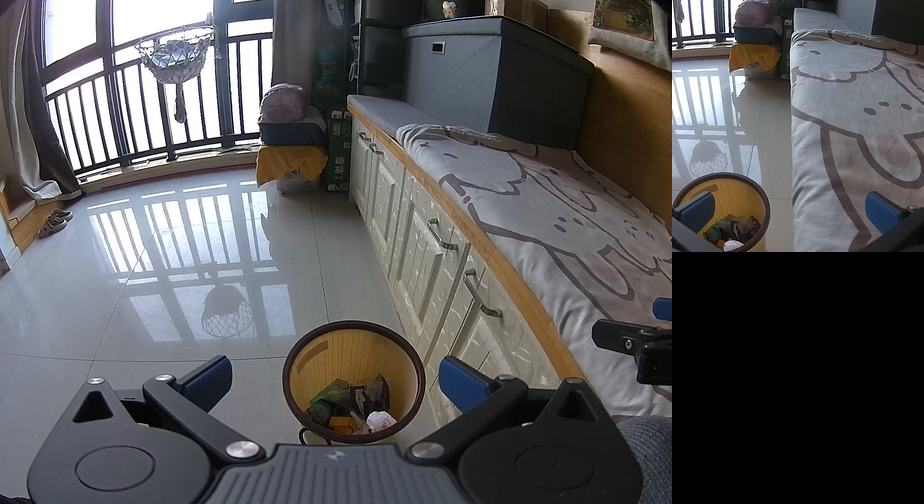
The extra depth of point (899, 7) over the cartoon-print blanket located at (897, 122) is 28.8 centimeters.
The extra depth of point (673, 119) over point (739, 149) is 17.7 centimeters.
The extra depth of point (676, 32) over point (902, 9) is 137.5 centimeters.
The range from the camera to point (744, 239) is 58.5 centimeters.
